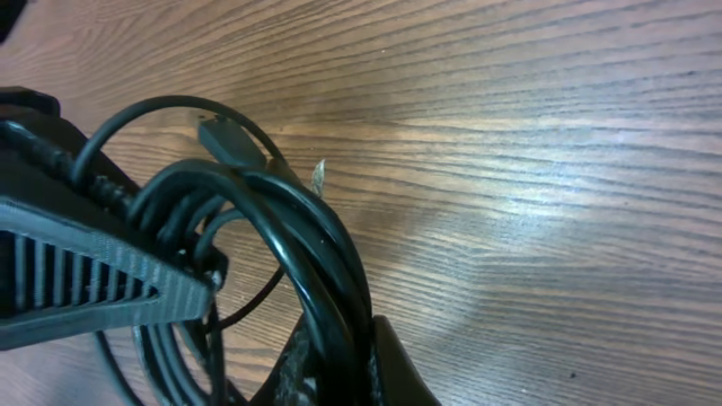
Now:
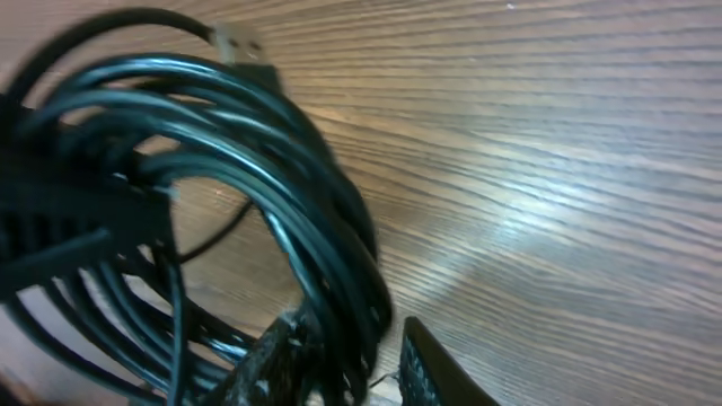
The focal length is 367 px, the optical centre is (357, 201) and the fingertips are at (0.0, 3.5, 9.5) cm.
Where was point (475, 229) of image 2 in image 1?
[408, 217]
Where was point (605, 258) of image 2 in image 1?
[534, 226]
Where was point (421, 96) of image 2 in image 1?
[343, 95]
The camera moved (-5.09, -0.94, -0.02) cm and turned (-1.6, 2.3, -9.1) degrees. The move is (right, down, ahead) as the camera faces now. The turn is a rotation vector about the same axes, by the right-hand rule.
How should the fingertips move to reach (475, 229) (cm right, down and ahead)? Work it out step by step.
In image 1: (408, 217)
Lens distortion: small
With the camera's turn undone = (408, 217) rotated by (1.6, -2.3, 9.1) degrees = (391, 213)
Parallax in x = 391 - 475 = -84 px
Pixels from centre = 391 - 357 = 34 px
Depth = (focal length * move right - pixels from centre * move ahead) / parallax = (367 * (-5.09) - 34 * (-0.02)) / (-84) = (-1868.03 - (-0.68)) / (-84) = -1867.35 / (-84) = 22.2 cm
Right of the camera = (x - centre x) * depth / focal length = (475 - 357) * 22.2 / 367 = 7.1 cm
Down from the camera = (y - centre y) * depth / focal length = (229 - 201) * 22.2 / 367 = 1.7 cm
Offset = (right, down, depth) - fingertips = (7.1, 1.7, 22.2) - (0.0, 3.5, 9.5) = (7.1, -1.8, 12.7) cm
Would the fingertips close on that exact spot? no
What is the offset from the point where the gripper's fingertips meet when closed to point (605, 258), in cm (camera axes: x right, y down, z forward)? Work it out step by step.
In image 1: (534, 226)
Lens distortion: small
With the camera's turn undone = (534, 226) rotated by (1.6, -2.3, 9.1) degrees = (511, 241)
Parallax in x = 511 - 605 = -94 px
Pixels from centre = 511 - 357 = 154 px
Depth = (focal length * move right - pixels from centre * move ahead) / parallax = (367 * (-5.09) - 154 * (-0.02)) / (-94) = (-1868.03 - (-3.08)) / (-94) = -1864.95 / (-94) = 19.8 cm
Right of the camera ≈ 13.5 cm
Down from the camera ≈ 3.2 cm
Offset = (right, down, depth) - fingertips = (13.5, 3.2, 19.8) - (0.0, 3.5, 9.5) = (13.5, -0.3, 10.3) cm
Would the fingertips close on that exact spot? no
